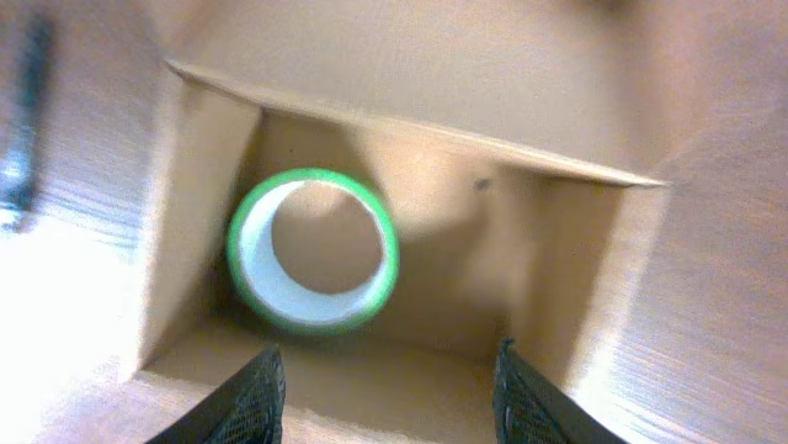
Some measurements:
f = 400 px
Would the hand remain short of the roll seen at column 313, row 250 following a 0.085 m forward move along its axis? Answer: Yes
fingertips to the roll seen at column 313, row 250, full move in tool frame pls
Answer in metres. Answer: 0.051 left, 0.055 down and 0.157 forward
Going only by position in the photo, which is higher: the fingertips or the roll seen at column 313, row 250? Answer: The roll seen at column 313, row 250
